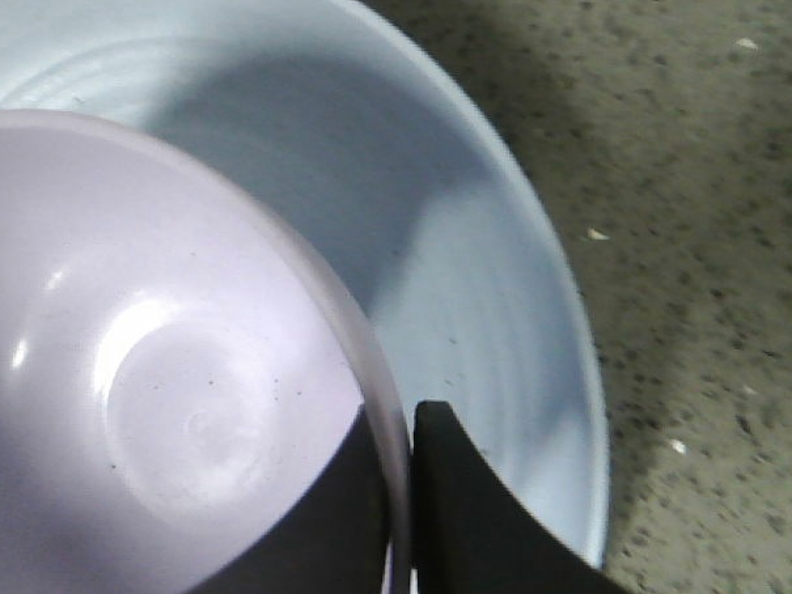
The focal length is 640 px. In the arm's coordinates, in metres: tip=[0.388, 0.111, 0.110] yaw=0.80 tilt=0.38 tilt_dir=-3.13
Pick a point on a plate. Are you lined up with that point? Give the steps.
Plate: at (300, 96)
Spot straight below the gripper: (445, 397)
Error right in the picture: about -0.037 m
Error up in the picture: about 0.071 m
Picture right, in the arm's axes = (cos(yaw), sin(yaw)) = (cos(0.80), sin(0.80)) = (0.697, 0.717)
Picture up, in the arm's axes = (-sin(yaw), cos(yaw)) = (-0.717, 0.697)
Move = error right * picture right + error up * picture up = -0.037 * (0.697, 0.717) + 0.071 * (-0.717, 0.697) = (-0.077, 0.023) m
Goal = tip + move = (0.388, 0.111) + (-0.077, 0.023) = (0.311, 0.134) m
Distance to move = sqrt((-0.077)^2 + 0.023^2) = 0.080 m
Lined up (within 0.02 m)? 0.080 >= 0.02, so no
